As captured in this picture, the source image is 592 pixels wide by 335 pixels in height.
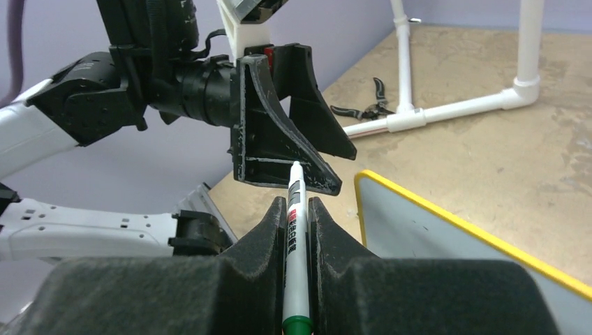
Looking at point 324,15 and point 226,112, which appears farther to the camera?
point 324,15

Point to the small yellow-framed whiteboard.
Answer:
[433,244]

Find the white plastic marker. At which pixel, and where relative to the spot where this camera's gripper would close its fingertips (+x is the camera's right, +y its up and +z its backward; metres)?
[295, 188], offset (-0.001, 0.017, -0.020)

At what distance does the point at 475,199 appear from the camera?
0.430 metres

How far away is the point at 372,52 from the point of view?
2.664 ft

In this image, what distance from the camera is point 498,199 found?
41.5 cm

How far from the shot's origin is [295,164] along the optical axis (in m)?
0.201

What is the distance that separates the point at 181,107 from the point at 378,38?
72.6 cm

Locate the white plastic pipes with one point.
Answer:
(454, 112)

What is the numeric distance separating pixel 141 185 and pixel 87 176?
0.103 metres

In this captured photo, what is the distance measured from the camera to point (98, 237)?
0.384m

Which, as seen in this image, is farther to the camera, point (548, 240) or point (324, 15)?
point (324, 15)

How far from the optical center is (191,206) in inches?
28.32

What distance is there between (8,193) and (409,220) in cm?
46.8

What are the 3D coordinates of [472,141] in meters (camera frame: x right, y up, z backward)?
(0.282, 0.050, -0.495)

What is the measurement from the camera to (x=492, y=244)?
181mm

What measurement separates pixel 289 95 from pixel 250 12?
3.66 inches

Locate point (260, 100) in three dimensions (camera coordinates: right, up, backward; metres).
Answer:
(-0.031, 0.053, -0.225)

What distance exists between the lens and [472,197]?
0.434 metres

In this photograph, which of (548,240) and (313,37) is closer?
(548,240)
